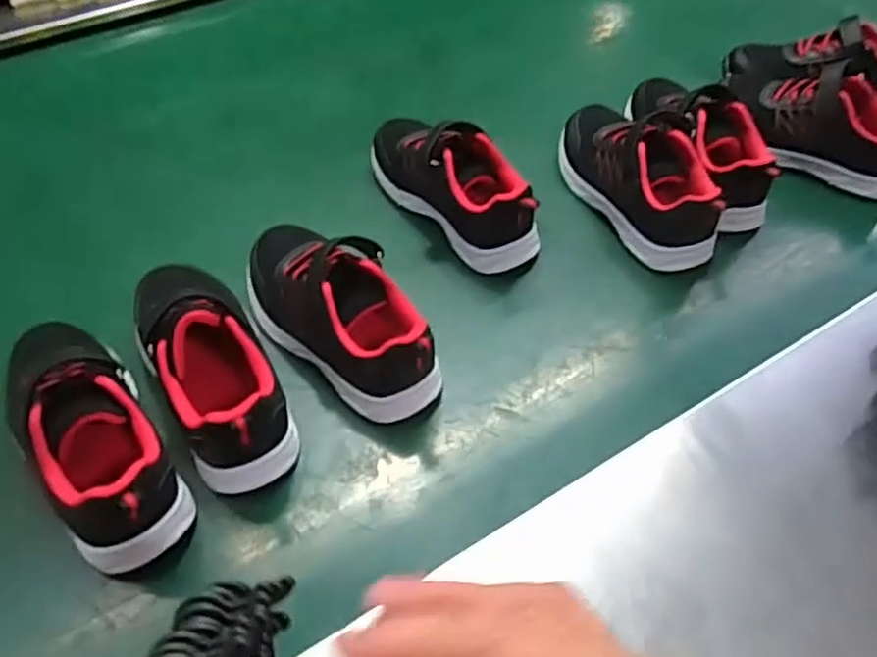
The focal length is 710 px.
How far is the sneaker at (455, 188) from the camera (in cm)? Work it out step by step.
Opposite edges: (385, 121), (538, 254)
Real size across the view ≈ 17.4 cm
Size in the image = sqrt((538 - 385)^2 + (254 - 121)^2) = 203 px
Depth = focal length * real size / size in the image = 710 * 17.4 / 203 = 60.9 cm
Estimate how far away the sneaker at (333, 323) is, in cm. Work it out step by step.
Opposite edges: (258, 237), (441, 395)
Real size across the view ≈ 17.7 cm
Size in the image = sqrt((441 - 258)^2 + (395 - 237)^2) = 242 px
Depth = focal length * real size / size in the image = 710 * 17.7 / 242 = 51.9 cm
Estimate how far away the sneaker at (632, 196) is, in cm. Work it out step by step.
Opposite edges: (574, 112), (713, 255)
Real size across the view ≈ 17.4 cm
Size in the image = sqrt((713 - 574)^2 + (255 - 112)^2) = 199 px
Depth = focal length * real size / size in the image = 710 * 17.4 / 199 = 62.1 cm
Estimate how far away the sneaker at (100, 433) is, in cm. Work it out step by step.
Opposite edges: (30, 327), (151, 563)
Real size across the view ≈ 17.0 cm
Size in the image = sqrt((151 - 30)^2 + (563 - 327)^2) = 265 px
Depth = focal length * real size / size in the image = 710 * 17.0 / 265 = 45.5 cm
